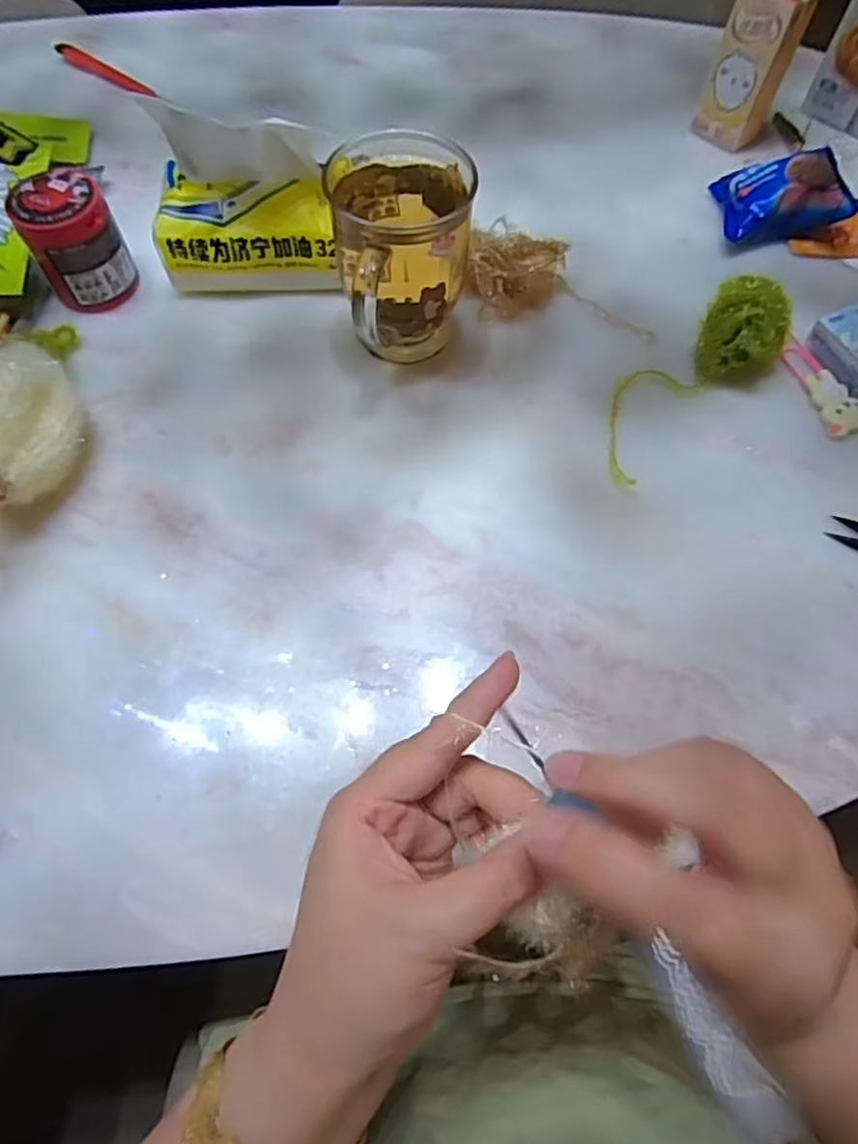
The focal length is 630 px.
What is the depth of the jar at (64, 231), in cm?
46.9
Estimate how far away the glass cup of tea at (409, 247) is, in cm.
43.4
